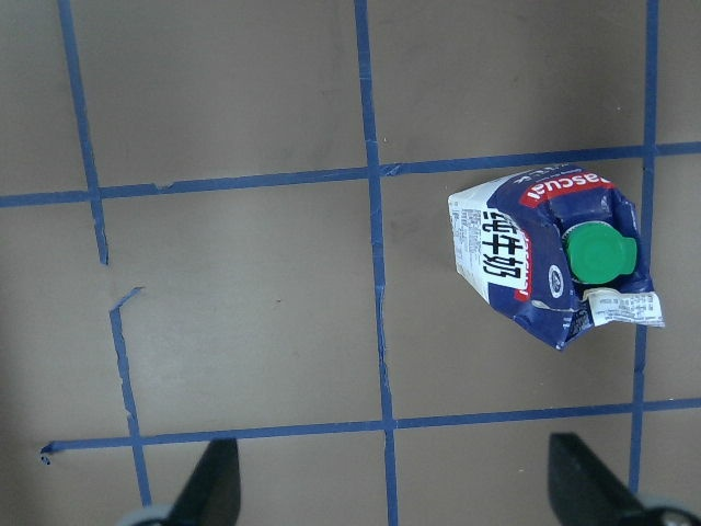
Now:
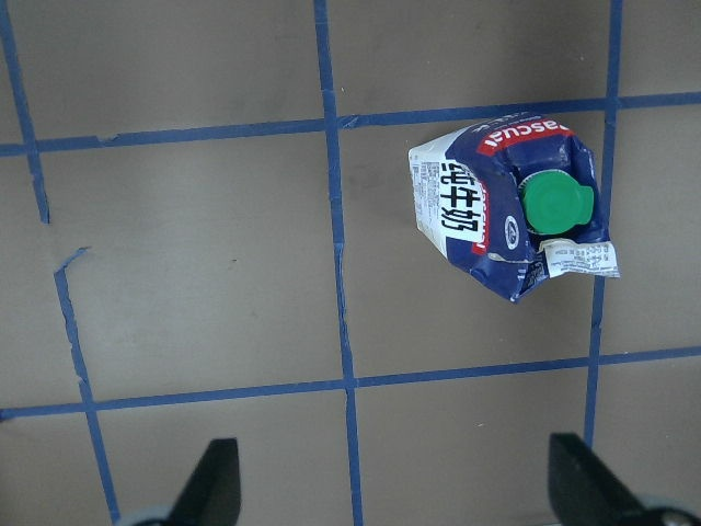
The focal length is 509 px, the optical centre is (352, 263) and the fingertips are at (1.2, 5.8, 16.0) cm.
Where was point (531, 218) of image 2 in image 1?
[574, 267]
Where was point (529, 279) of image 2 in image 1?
[574, 328]
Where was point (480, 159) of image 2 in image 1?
[523, 210]
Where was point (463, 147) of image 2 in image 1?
[505, 197]
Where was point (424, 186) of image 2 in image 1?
[465, 232]
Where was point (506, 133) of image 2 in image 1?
[548, 185]
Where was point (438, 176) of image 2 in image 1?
[480, 224]
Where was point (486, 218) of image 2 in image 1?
[529, 266]
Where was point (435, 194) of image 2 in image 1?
[476, 240]
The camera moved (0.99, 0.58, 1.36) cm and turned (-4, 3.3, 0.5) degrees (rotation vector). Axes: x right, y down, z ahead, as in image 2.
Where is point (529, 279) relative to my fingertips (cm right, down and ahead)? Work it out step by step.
Same point in image 1: (574, 328)
Lens distortion: small
With the camera's turn undone = (574, 328) rotated by (4, -3.3, -0.5) degrees = (539, 289)
Parallax in x = 539 - 529 = 10 px
Pixels from centre = 539 - 352 = 187 px
Depth = (focal length × move right - pixels from centre × move ahead) / parallax = (509 × 0.99 - 187 × 1.36) / 10 = (503.91 - 254.32) / 10 = 249.59 / 10 = 25.0 cm
Right of the camera = (x - centre x) × depth / focal length = (529 - 352) × 25.0 / 509 = 8.7 cm
Down from the camera = (y - centre y) × depth / focal length = (279 - 263) × 25.0 / 509 = 0.8 cm
From the fingertips = (right, down, depth) - fingertips = (8.7, 0.8, 25.0) - (1.2, 5.8, 16.0) = (7.5, -5.0, 9.0) cm
Is that point where the fingertips would close? no
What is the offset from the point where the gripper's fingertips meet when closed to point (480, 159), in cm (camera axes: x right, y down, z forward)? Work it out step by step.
Same point in image 1: (523, 210)
Lens distortion: small
With the camera's turn undone = (523, 210) rotated by (4, -3.3, -0.5) degrees = (492, 174)
Parallax in y = 174 - 159 = 15 px
Pixels from centre = 174 - 263 = -89 px
Depth = (focal length × move down - pixels from centre × move ahead) / parallax = (509 × 0.58 - (-89) × 1.36) / 15 = (295.22 - (-121.04)) / 15 = 416.26 / 15 = 27.8 cm
Right of the camera = (x - centre x) × depth / focal length = (480 - 352) × 27.8 / 509 = 7.0 cm
Down from the camera = (y - centre y) × depth / focal length = (159 - 263) × 27.8 / 509 = -5.7 cm
From the fingertips = (right, down, depth) - fingertips = (7.0, -5.7, 27.8) - (1.2, 5.8, 16.0) = (5.8, -11.5, 11.8) cm
Is that point where the fingertips would close? no
